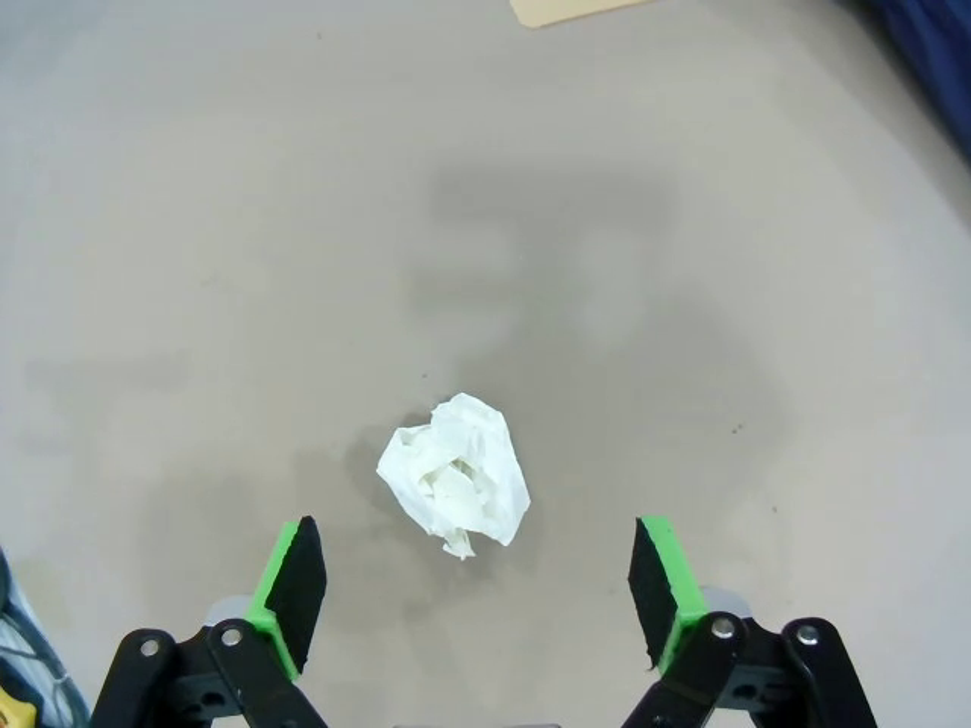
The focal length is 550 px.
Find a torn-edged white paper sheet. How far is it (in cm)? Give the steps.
Position in the image: (452, 473)
Edges: (428, 425), (497, 541)
Size in the image = sqrt((497 - 428)**2 + (541 - 425)**2) = 135 px
Actual size ~ 4.3 cm
Distance = focal length * actual size / size in the image = 550 * 4.3 / 135 = 17.5 cm
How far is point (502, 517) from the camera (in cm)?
16.9
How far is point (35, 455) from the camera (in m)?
0.199
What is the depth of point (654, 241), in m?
0.171
